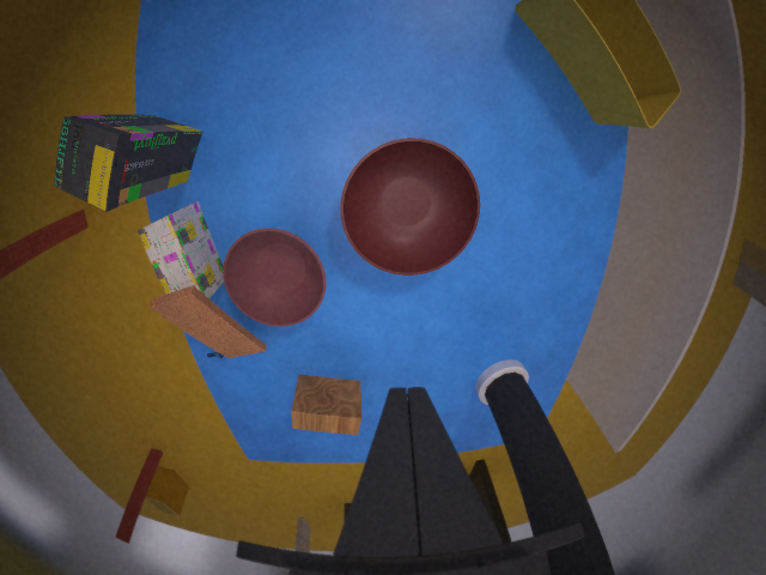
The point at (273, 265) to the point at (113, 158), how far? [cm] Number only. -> 22
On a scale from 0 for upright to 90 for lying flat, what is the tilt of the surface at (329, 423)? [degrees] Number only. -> 90
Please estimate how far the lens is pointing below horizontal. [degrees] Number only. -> 63
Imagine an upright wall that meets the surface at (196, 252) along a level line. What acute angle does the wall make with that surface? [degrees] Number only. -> 0
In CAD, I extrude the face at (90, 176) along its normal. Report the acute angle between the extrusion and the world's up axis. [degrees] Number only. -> 0
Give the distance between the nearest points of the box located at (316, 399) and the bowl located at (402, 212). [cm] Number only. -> 20
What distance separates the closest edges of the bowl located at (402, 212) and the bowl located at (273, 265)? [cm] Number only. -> 4
